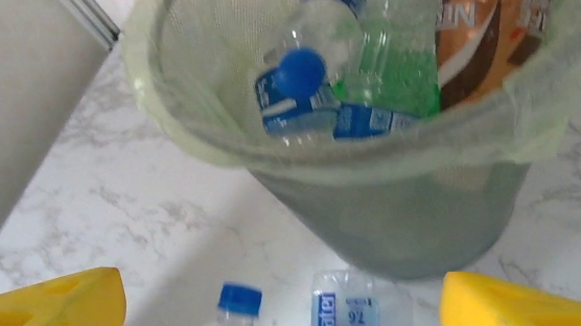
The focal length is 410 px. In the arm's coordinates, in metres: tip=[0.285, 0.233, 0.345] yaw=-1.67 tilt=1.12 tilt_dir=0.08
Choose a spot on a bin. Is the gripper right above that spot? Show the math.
Bin: at (395, 213)
Where the gripper would land: below the picture
Gap right in the picture ≈ 0.019 m
Gap up in the picture ≈ 0.084 m
Picture right, in the arm's axes = (cos(yaw), sin(yaw)) = (cos(-1.67), sin(-1.67)) = (-0.099, -0.995)
Picture up, in the arm's axes = (-sin(yaw), cos(yaw)) = (0.995, -0.099)
Move = gap right × picture right + gap up × picture up = 0.019 × (-0.099, -0.995) + 0.084 × (0.995, -0.099) = (0.082, -0.027) m
Goal = tip + move = (0.285, 0.233) + (0.082, -0.027) = (0.367, 0.206) m
Distance to move = √(0.082² + (-0.027)²) = 0.086 m
Lined up (within 0.02 m)? 0.086 ≥ 0.02, so no
